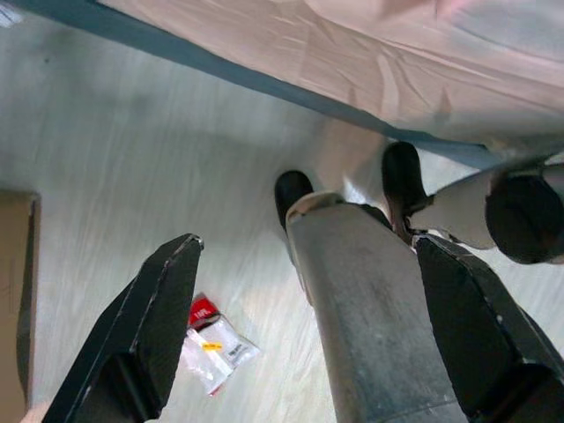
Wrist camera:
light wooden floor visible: Yes
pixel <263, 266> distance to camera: 667 millimeters
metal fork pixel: Metal fork not found
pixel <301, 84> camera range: 408 millimeters
